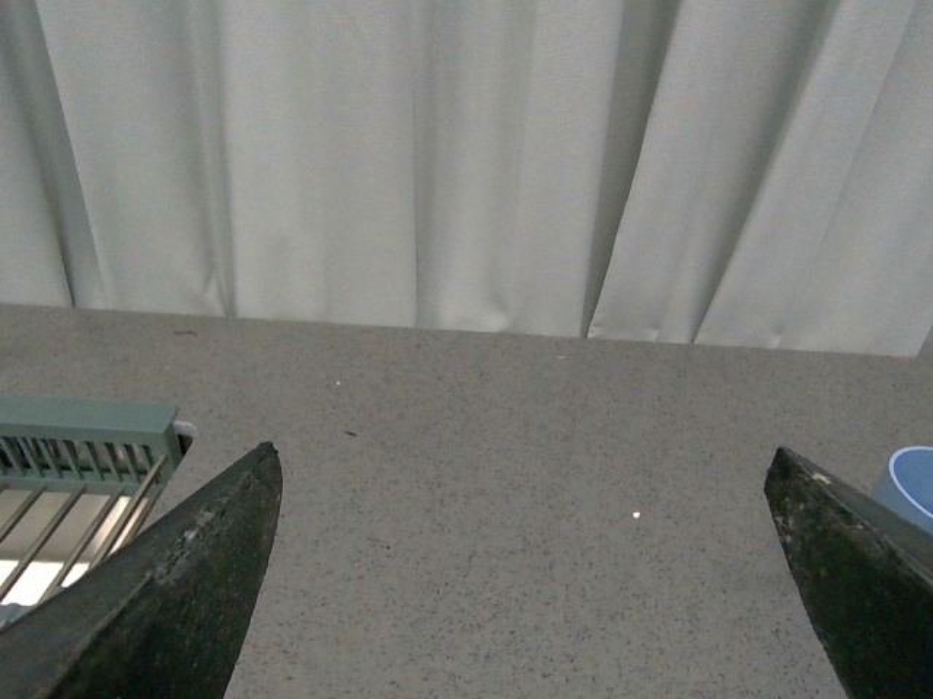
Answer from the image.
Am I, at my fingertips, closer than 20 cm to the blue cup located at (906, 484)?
No

